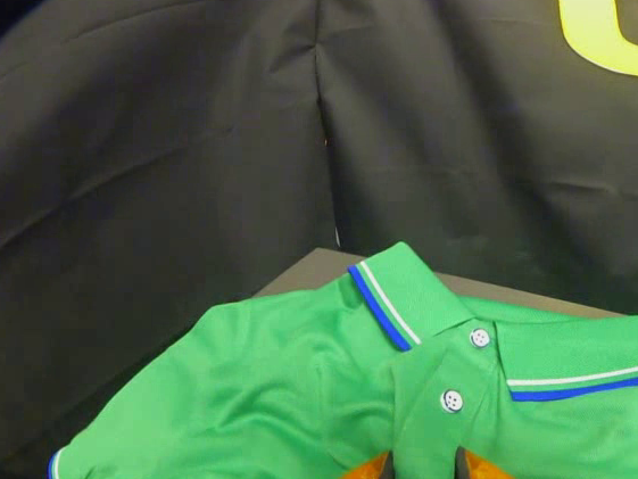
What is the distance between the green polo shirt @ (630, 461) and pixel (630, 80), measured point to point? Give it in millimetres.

Approximately 719 millimetres

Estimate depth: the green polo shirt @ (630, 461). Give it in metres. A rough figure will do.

Approximately 0.08 metres

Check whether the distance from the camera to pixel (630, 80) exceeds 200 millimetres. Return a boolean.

True

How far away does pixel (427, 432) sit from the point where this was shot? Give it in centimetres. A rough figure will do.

Approximately 13 centimetres

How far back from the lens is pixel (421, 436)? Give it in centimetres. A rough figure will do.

Approximately 12 centimetres

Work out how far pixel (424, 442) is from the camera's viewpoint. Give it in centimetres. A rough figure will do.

Approximately 12 centimetres

